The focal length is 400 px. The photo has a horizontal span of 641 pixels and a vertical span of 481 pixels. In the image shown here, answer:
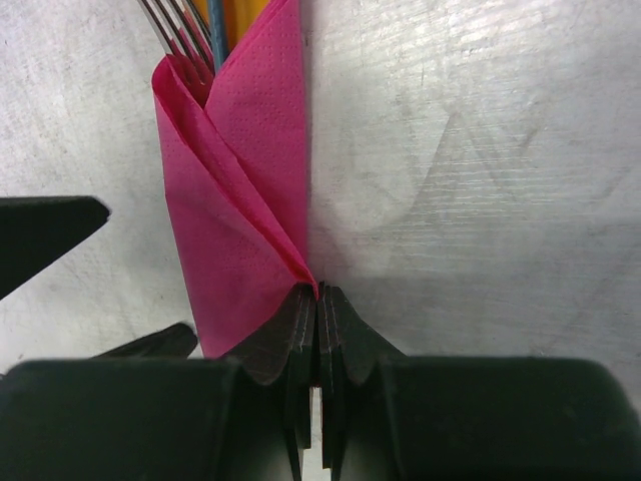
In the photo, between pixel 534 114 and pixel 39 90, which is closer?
pixel 534 114

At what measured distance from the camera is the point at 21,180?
0.258 meters

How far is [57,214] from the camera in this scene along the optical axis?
0.152 m

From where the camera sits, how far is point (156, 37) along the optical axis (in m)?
0.156

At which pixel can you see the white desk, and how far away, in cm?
(451, 150), 11.2 cm

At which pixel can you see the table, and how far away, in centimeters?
(471, 150), 11.0 centimeters

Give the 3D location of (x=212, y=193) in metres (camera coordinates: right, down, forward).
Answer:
(-0.038, -0.016, 0.141)

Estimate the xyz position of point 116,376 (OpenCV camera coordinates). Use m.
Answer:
(-0.016, 0.011, 0.032)

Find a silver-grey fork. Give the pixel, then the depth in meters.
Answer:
(180, 30), 0.143 meters

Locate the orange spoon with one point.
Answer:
(245, 12)

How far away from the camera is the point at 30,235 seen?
149mm

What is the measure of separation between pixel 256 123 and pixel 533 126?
3.23 inches

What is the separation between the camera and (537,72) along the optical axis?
96 mm

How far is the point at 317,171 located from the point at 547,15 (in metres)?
0.077

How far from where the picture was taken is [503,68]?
0.099m

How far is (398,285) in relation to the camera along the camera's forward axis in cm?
13.5

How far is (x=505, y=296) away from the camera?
0.118 m

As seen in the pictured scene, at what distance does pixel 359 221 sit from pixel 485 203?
41 millimetres

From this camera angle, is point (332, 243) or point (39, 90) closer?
point (332, 243)

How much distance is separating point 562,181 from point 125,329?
247 mm

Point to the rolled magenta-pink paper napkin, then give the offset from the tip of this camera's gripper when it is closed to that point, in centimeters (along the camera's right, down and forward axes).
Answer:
[240, 200], offset (-2.4, -3.2, -1.0)

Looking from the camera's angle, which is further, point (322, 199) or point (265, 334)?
point (322, 199)
